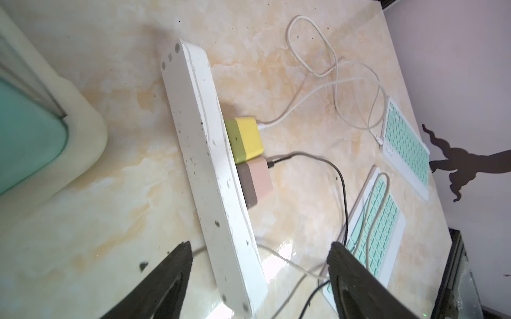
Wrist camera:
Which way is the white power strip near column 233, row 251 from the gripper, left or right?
left
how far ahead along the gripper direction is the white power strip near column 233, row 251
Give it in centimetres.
3.4 cm
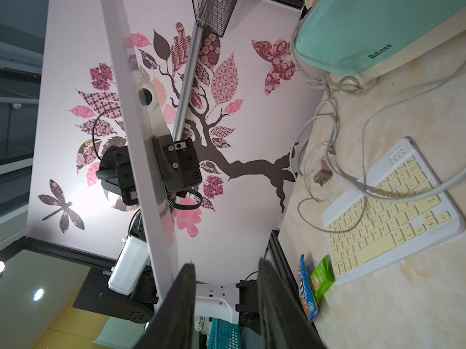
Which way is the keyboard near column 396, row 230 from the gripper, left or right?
right
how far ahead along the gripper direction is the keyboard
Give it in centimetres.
17.5 cm
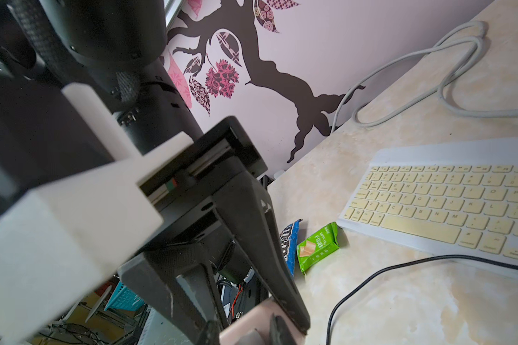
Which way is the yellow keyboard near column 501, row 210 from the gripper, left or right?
right
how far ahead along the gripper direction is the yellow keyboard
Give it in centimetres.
14.3 cm
